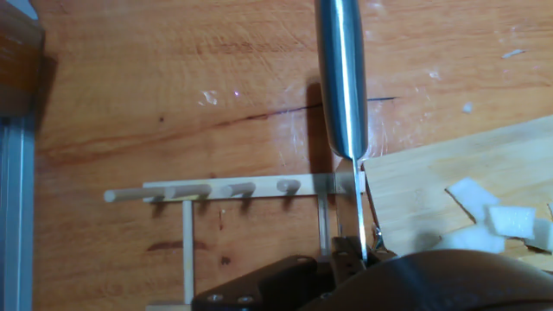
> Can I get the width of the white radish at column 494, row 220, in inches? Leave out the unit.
1
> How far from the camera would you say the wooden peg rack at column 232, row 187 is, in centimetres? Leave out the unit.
37
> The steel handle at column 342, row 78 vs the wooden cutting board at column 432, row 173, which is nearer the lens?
steel handle
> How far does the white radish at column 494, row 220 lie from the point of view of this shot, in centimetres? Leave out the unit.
32
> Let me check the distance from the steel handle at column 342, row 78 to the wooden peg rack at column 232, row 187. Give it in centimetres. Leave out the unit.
21
